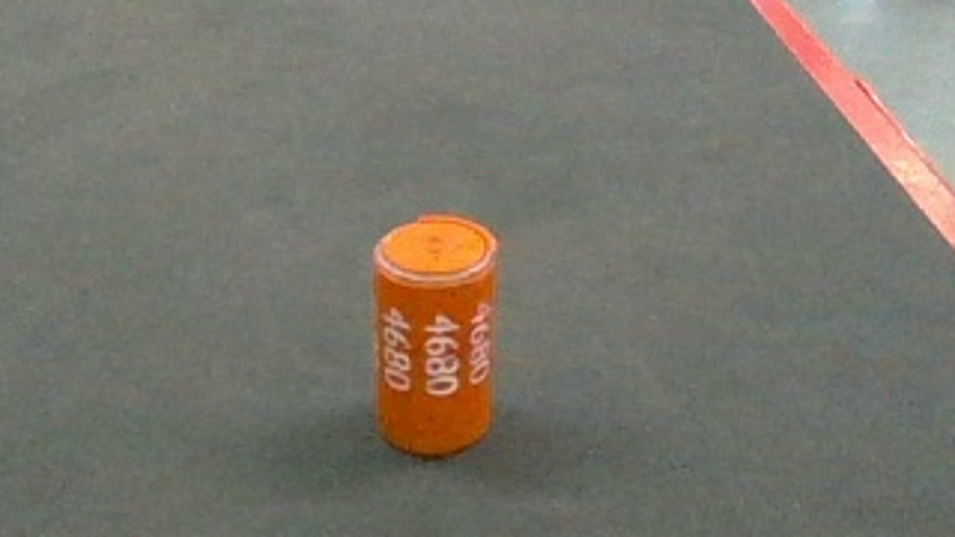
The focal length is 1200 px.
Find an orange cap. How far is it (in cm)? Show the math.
Pixel: (437, 335)
Edges: (437, 216), (437, 457)
Span in pixels = 457 - 216 = 241 px
True span ~ 9.2 cm
Distance from the camera = focal length * true span / span in pixels = 1200 * 9.2 / 241 = 45.8 cm
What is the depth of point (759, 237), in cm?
63.0
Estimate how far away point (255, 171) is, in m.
0.70
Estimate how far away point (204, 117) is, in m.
0.77
